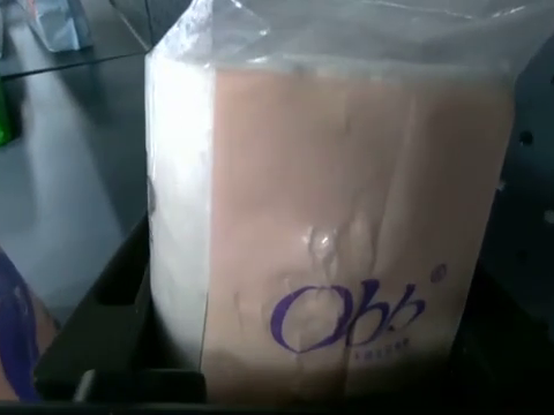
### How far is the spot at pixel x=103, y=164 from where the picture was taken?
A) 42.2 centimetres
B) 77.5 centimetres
A

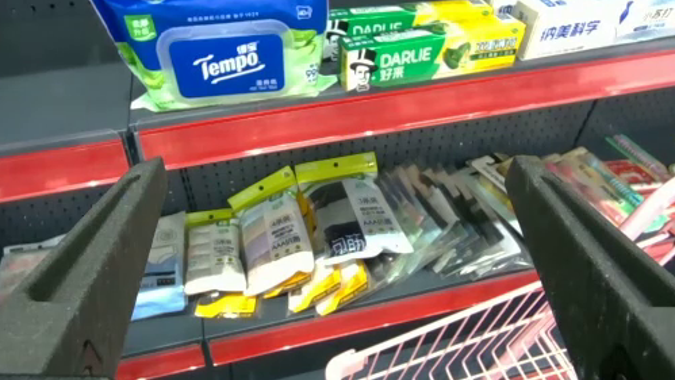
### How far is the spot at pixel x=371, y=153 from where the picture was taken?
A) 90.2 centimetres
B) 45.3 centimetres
A

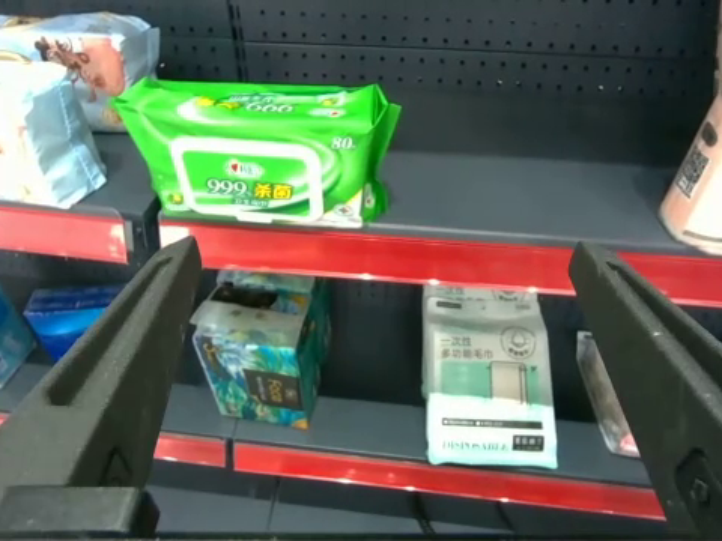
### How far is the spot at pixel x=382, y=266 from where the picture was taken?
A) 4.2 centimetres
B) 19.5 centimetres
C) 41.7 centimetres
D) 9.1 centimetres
C

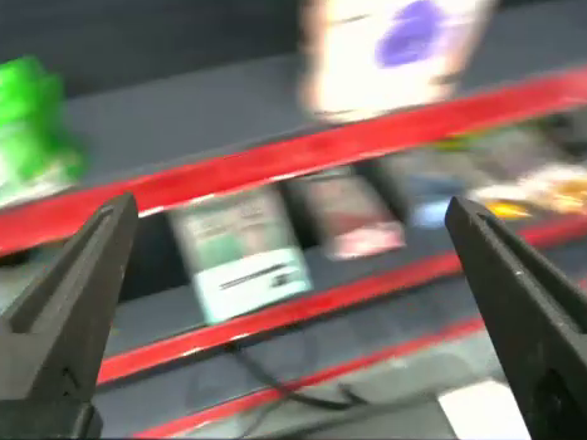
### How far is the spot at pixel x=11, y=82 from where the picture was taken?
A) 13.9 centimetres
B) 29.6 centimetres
B

